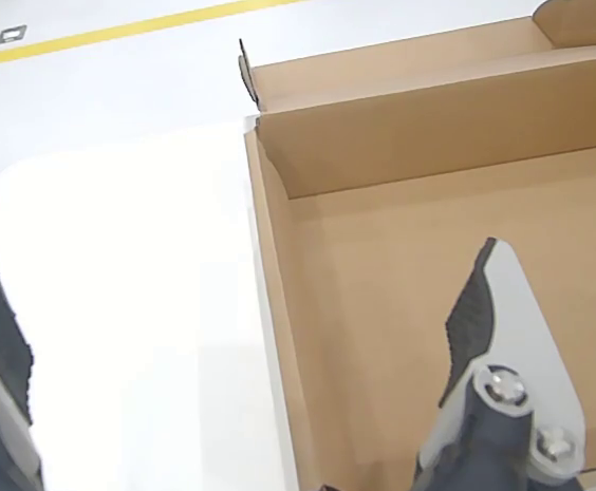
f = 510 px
How much distance separates the camera from the spot at 274,473? Round it.
=> 0.3 metres.
how far away is the spot at 90,114 from the spot at 504,358
Round it.
=> 1.8 metres.
Using depth, how far is the spot at 274,473 from the spot at 130,14? Round it.
=> 2.2 metres.
Camera-to-spot at 10,188 range? Round it.
=> 0.4 metres.
Which one is deeper in the image, the spot at 130,14 or the spot at 504,358?
=> The spot at 130,14.
Which is further into the scene, the spot at 90,114 or the spot at 57,10?
=> The spot at 57,10.
